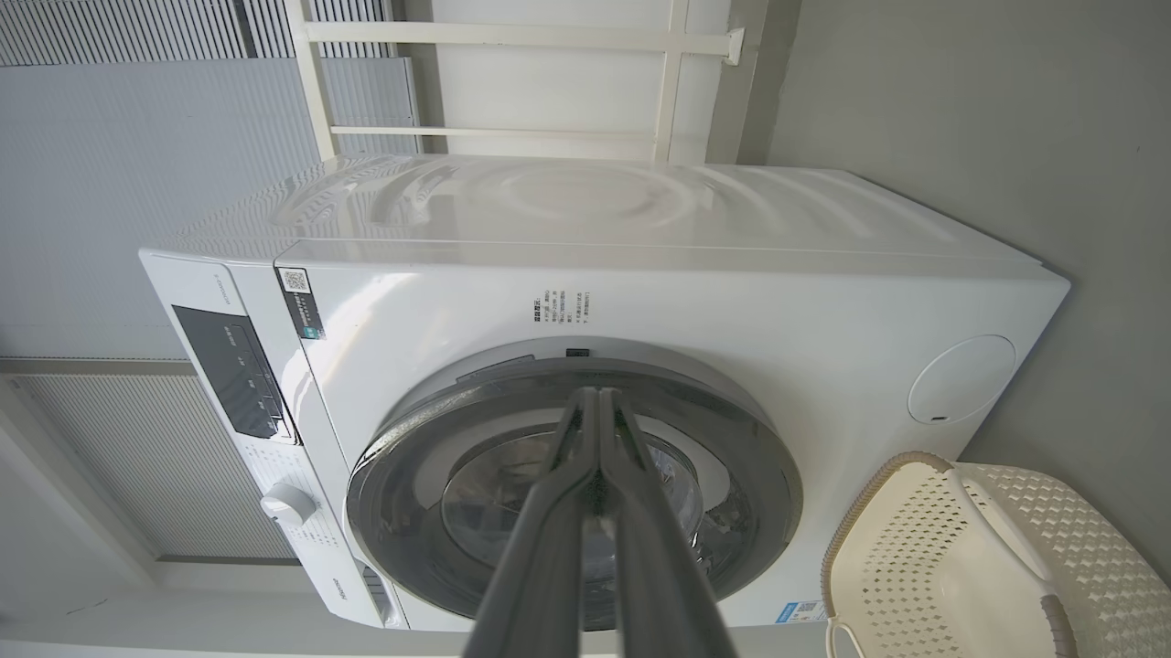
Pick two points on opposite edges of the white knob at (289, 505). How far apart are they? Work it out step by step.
Physical size ≈ 4.9 cm
Endpoints: (270, 490), (306, 519)
Size in pixels = sqrt((306 - 270)^2 + (519 - 490)^2) = 46 px
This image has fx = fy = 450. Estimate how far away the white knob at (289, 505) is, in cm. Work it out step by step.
Depth = focal length * physical size / size in pixels = 450 * 4.9 / 46 = 47.9 cm
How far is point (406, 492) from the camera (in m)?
0.42
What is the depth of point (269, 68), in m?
0.90
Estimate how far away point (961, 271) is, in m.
0.36
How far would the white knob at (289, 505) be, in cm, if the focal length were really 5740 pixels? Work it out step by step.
Depth = focal length * physical size / size in pixels = 5740 * 4.9 / 46 = 611.4 cm
